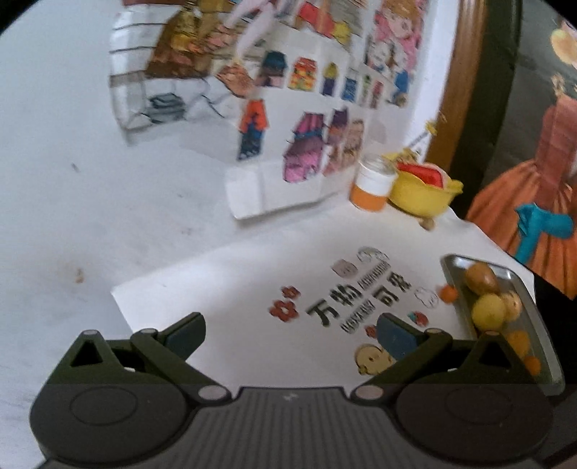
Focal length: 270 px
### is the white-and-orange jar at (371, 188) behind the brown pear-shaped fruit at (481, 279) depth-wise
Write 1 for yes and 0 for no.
1

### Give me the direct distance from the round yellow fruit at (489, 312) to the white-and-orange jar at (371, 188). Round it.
Close to 33 centimeters.

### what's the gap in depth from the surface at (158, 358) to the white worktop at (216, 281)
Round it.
Depth difference is 24 centimeters.

